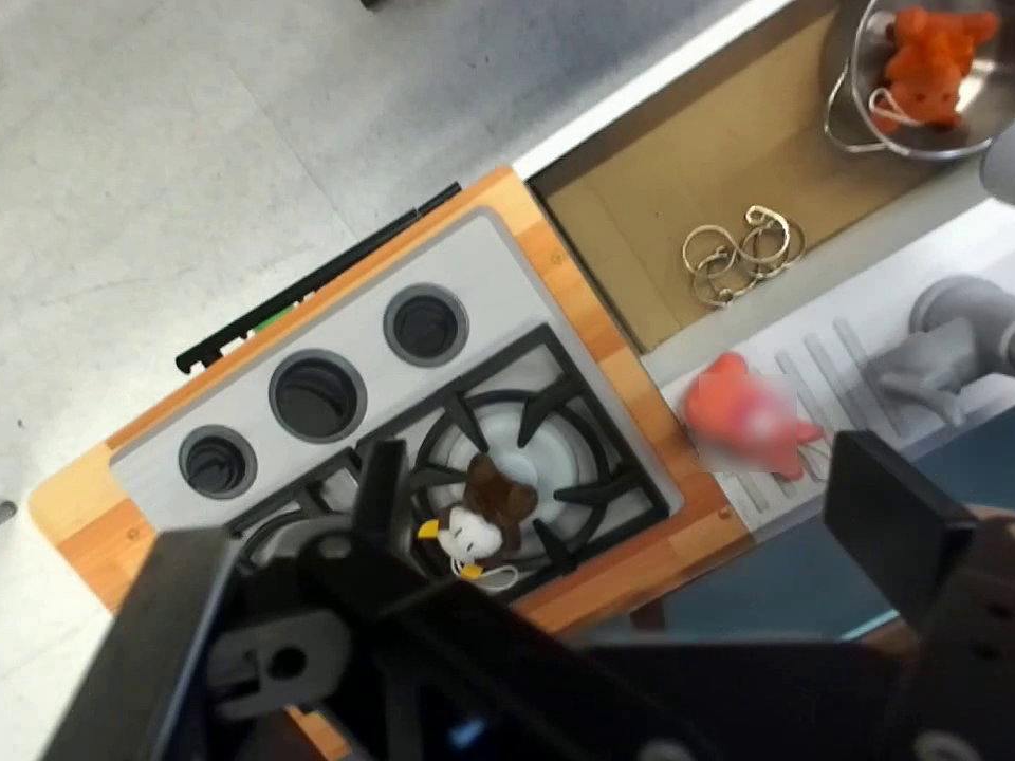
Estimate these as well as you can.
(1) For a viewer looking at a mirror reflection of this photo, which item sits on the left-hand side, the orange stuffed animal at x=939, y=38 or the stove at x=440, y=360?
Solution: the orange stuffed animal
(2) Is the x-value of the orange toy at x=741, y=415 larger than that of the stove at x=440, y=360 in the image?
Solution: yes
(3) If a cursor that belongs on the orange stuffed animal at x=939, y=38 sat on the orange toy at x=741, y=415 instead, which way would it be off, left or right?
Solution: left
